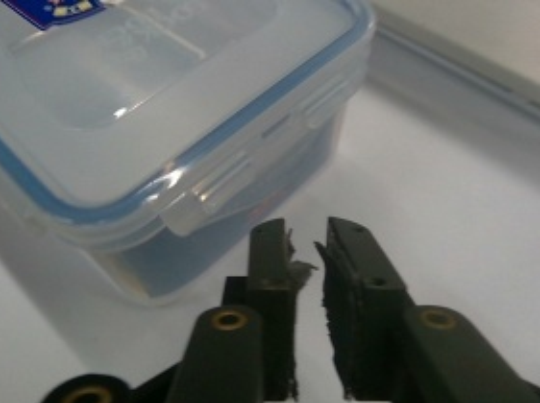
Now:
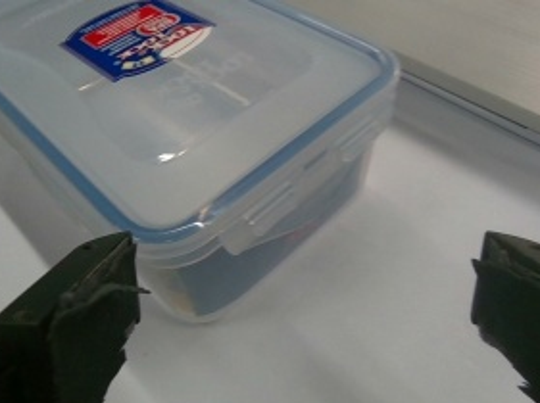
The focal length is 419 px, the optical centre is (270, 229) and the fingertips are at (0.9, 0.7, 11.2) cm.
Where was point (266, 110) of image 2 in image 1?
[224, 65]
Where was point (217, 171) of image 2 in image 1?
[161, 139]
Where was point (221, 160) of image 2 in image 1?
[168, 125]
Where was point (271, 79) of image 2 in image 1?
[232, 28]
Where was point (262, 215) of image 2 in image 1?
[213, 190]
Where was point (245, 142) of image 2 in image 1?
[196, 104]
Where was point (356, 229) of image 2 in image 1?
[327, 199]
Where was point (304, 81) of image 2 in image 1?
[267, 32]
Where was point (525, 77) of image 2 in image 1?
[512, 35]
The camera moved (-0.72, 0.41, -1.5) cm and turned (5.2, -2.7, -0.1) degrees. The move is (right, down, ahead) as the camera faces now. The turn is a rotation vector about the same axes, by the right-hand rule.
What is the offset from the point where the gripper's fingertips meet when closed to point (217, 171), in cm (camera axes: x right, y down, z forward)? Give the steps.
Same point in image 1: (161, 139)
Lens distortion: small
With the camera's turn undone = (161, 139) rotated by (-5.2, 2.7, 0.1) degrees = (183, 179)
Parallax in x = 183 - 217 = -34 px
Pixels from centre = 183 - 270 = -87 px
Depth = (focal length × move right - pixels from centre × move ahead) / parallax = (419 × (-0.72) - (-87) × (-1.5)) / (-34) = (-301.68 - 130.5) / (-34) = -432.18 / (-34) = 12.7 cm
Right of the camera = (x - centre x) × depth / focal length = (217 - 270) × 12.7 / 419 = -1.6 cm
Down from the camera = (y - centre y) × depth / focal length = (171 - 229) × 12.7 / 419 = -1.8 cm
Offset = (right, down, depth) - fingertips = (-1.6, -1.8, 12.7) - (0.9, 0.7, 11.2) = (-2.5, -2.5, 1.5) cm
Is that point where the fingertips would close? no
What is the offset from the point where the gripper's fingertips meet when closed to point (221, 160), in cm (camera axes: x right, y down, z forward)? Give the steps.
Same point in image 1: (168, 125)
Lens distortion: small
With the camera's turn undone = (168, 125) rotated by (-5.2, 2.7, 0.1) degrees = (190, 165)
Parallax in x = 190 - 221 = -31 px
Pixels from centre = 190 - 270 = -80 px
Depth = (focal length × move right - pixels from centre × move ahead) / parallax = (419 × (-0.72) - (-80) × (-1.5)) / (-31) = (-301.68 - 120) / (-31) = -421.68 / (-31) = 13.6 cm
Right of the camera = (x - centre x) × depth / focal length = (221 - 270) × 13.6 / 419 = -1.6 cm
Down from the camera = (y - centre y) × depth / focal length = (160 - 229) × 13.6 / 419 = -2.2 cm
Offset = (right, down, depth) - fingertips = (-1.6, -2.2, 13.6) - (0.9, 0.7, 11.2) = (-2.5, -2.9, 2.4) cm
Is that point where the fingertips would close? no
